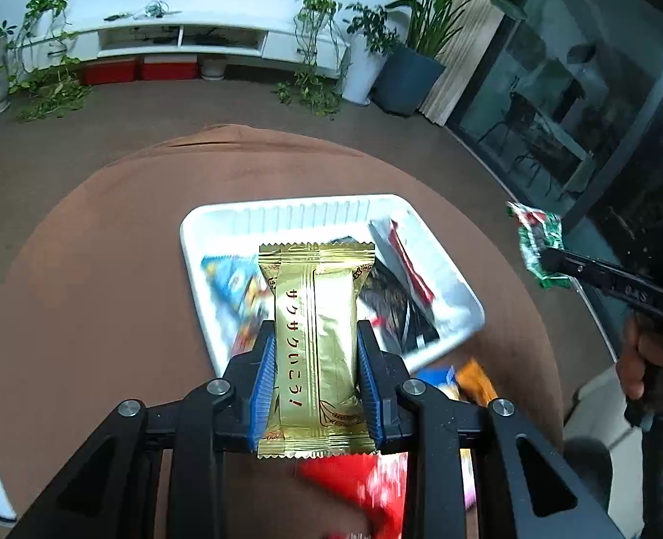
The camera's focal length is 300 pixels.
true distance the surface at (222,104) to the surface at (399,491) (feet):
6.3
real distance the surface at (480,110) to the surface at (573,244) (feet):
5.1
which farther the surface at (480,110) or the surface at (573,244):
surface at (480,110)
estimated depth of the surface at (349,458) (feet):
0.6
